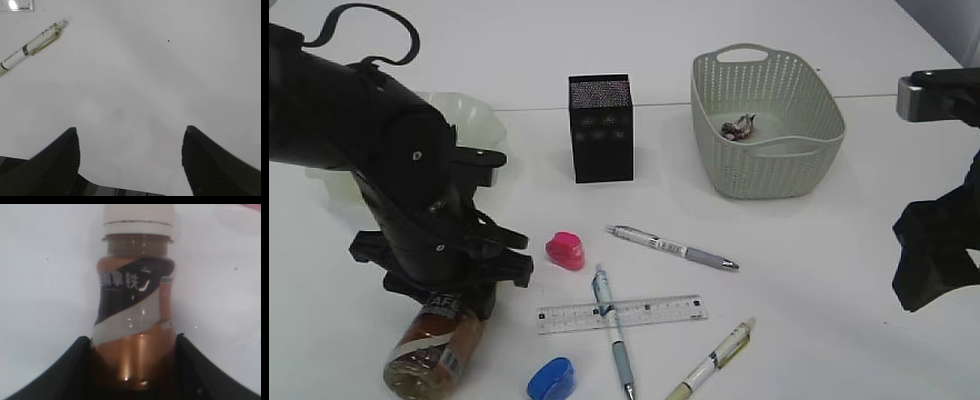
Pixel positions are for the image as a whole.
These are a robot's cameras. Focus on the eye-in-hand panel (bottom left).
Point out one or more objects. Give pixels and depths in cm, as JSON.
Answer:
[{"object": "coffee", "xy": [134, 324], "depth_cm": 9.1}]

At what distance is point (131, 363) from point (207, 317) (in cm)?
6.9

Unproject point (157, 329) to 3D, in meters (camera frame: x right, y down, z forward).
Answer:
(0.011, 0.011, 0.094)

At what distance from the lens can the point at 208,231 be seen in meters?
0.130

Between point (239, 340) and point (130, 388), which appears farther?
point (239, 340)

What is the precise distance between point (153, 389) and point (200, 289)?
0.068 meters

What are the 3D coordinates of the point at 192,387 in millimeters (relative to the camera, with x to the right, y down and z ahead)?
(24, 33, 92)

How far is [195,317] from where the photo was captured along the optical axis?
0.460ft

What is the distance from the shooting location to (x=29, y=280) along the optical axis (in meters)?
0.136

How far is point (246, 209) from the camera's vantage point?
0.127m

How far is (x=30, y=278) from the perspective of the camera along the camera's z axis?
5.36 inches

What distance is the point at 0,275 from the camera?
0.136 m

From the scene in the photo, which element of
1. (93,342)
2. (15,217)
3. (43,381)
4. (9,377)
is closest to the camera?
(43,381)

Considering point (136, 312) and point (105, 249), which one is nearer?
point (136, 312)

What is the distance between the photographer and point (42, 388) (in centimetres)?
7.5

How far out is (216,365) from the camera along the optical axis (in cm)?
14.7

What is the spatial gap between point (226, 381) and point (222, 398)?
0.012 metres

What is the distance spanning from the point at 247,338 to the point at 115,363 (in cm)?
9.1
